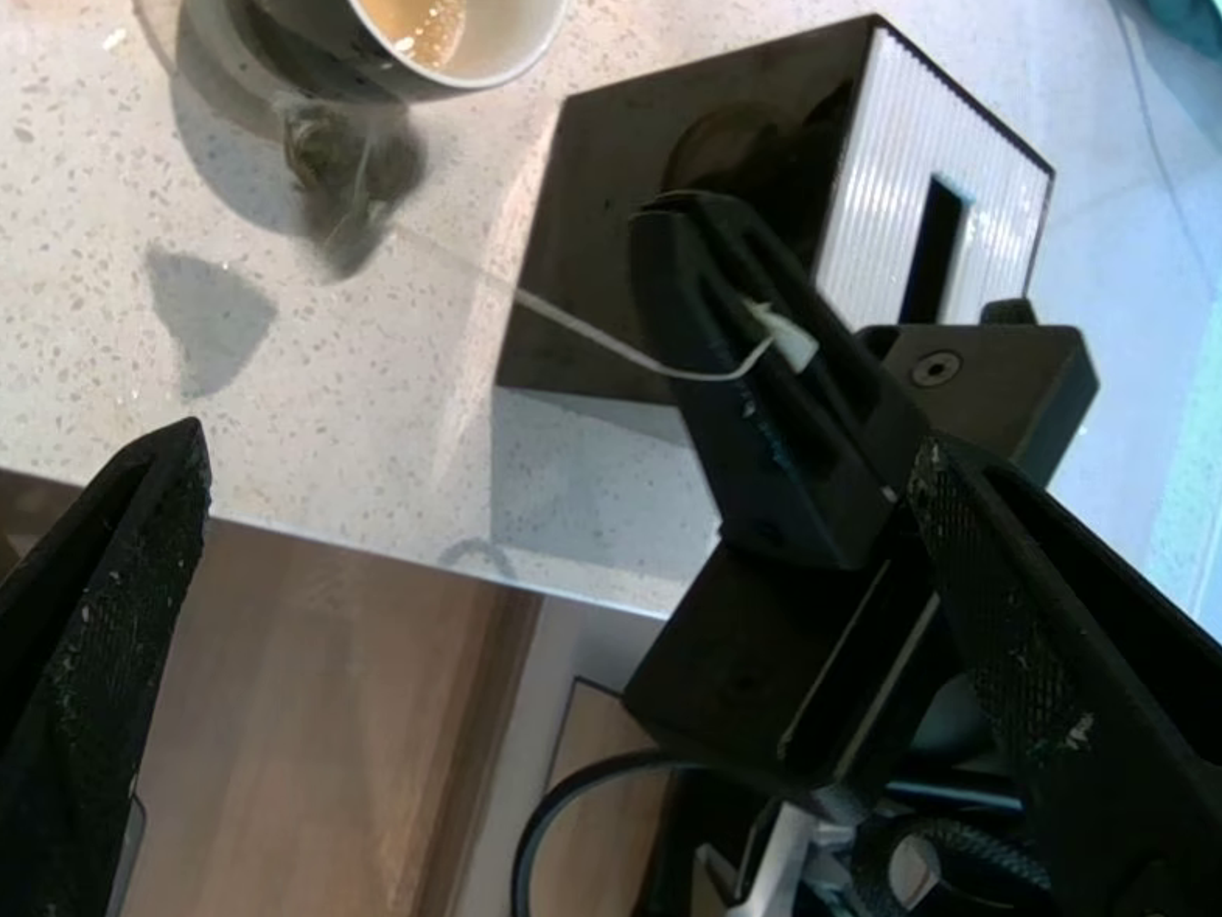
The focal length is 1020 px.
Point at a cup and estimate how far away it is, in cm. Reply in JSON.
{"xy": [386, 52], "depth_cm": 28.6}
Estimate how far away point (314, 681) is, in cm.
140.8
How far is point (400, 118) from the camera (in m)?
0.401
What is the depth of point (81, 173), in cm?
33.6
